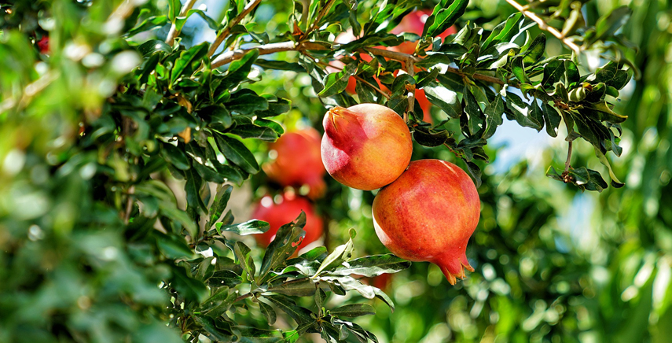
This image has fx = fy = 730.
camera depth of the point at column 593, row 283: 45 inches
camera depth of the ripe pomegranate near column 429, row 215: 21 inches
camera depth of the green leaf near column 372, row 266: 22 inches
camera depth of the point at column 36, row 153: 14 inches
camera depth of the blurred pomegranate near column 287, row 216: 36 inches
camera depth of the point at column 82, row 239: 14 inches
